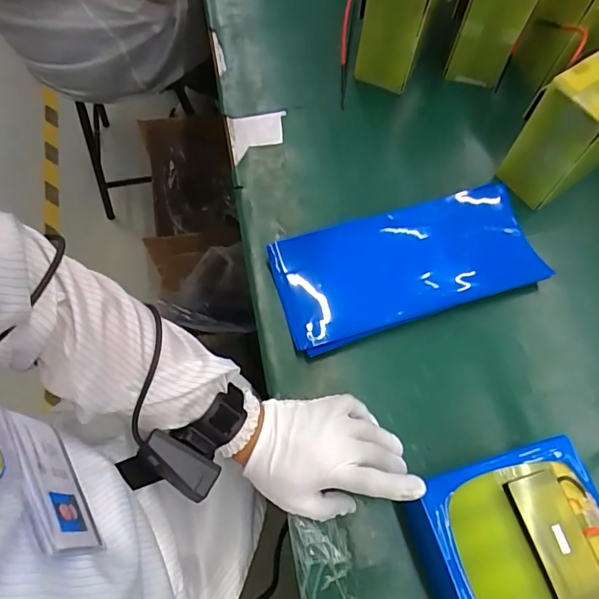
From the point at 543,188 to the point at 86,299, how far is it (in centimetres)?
49.4

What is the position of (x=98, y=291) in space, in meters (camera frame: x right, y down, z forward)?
(-0.156, -0.006, 0.368)

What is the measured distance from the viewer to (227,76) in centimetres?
65.0

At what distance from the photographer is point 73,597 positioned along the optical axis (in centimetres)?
25.2

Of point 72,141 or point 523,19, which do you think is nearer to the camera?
point 523,19

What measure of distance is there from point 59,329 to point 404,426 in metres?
0.33

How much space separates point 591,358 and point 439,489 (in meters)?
0.26

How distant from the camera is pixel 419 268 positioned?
20.32 inches

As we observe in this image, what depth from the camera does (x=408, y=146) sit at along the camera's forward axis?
68.6cm

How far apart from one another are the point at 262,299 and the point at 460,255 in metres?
0.22

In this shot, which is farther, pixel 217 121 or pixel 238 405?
pixel 217 121

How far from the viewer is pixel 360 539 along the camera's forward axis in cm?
43.5

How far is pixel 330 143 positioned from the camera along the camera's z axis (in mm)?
647

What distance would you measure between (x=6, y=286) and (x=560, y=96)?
51.8 cm

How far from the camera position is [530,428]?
1.574ft

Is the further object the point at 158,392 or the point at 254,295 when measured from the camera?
the point at 254,295

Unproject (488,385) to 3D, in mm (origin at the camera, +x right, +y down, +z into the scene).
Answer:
(196, 89, 493)

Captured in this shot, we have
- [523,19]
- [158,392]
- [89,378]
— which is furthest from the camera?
[523,19]

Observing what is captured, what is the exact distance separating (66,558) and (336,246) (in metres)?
0.38

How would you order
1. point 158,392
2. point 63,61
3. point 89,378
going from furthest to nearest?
point 63,61 → point 158,392 → point 89,378

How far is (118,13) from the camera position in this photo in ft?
2.80

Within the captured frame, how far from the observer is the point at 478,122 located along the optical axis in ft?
2.17

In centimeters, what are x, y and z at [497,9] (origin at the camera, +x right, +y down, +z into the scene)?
(23.2, -33.9, 56.7)
